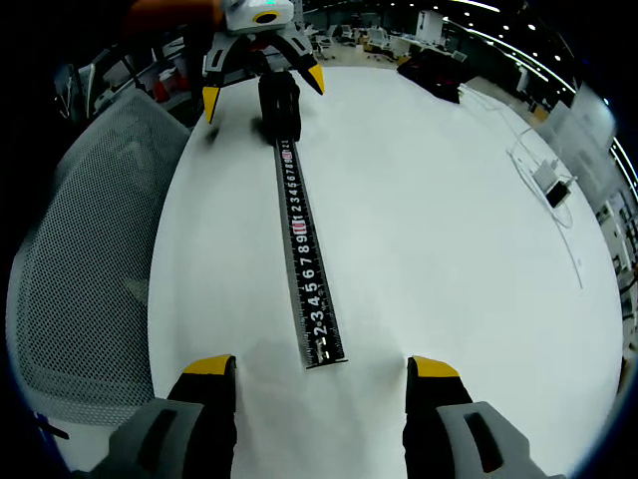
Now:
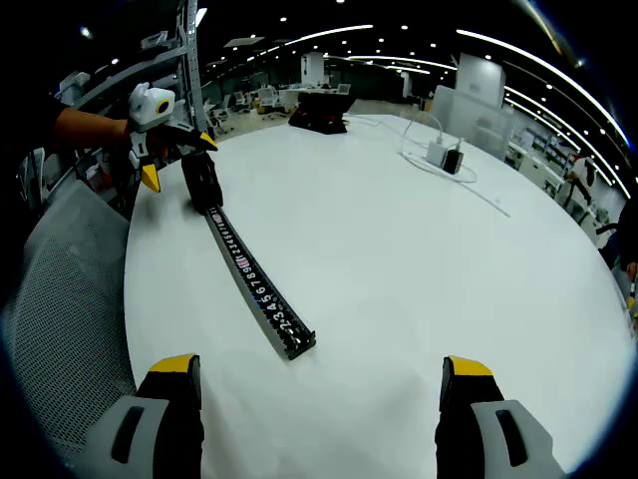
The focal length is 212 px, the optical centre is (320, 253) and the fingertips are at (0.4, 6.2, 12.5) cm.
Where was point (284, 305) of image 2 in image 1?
[328, 307]
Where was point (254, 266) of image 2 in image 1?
[311, 238]
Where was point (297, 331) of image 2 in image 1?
[329, 344]
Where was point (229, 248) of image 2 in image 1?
[289, 202]
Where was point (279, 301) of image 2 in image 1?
[324, 299]
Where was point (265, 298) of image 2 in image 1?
[310, 287]
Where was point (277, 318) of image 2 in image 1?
[314, 319]
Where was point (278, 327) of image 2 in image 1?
[311, 331]
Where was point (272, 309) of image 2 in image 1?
[313, 305]
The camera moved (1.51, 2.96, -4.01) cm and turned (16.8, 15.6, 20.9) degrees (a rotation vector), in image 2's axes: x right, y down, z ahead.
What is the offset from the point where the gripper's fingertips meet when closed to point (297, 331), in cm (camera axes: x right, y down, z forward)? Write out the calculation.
Match in image 1: (329, 344)
Lens distortion: small
Without the rotation = (329, 344) rotated by (-16.8, -15.6, -20.9) degrees = (319, 430)
Disparity in y = 430 - 331 = 99 px
Pixels from centre = 430 - 253 = 177 px
Depth = (focal length · move down - pixels from centre · move ahead) / disparity = (212 · 2.96 - 177 · (-4.01)) / 99 = (627.52 - (-709.77)) / 99 = 1337.29 / 99 = 13.5 cm
Right of the camera ≈ -1.6 cm
Down from the camera ≈ 5.3 cm
Offset = (right, down, depth) - fingertips = (-1.6, 5.3, 13.5) - (0.4, 6.2, 12.5) = (-2.0, -0.9, 1.0) cm
Between the fingers? maybe
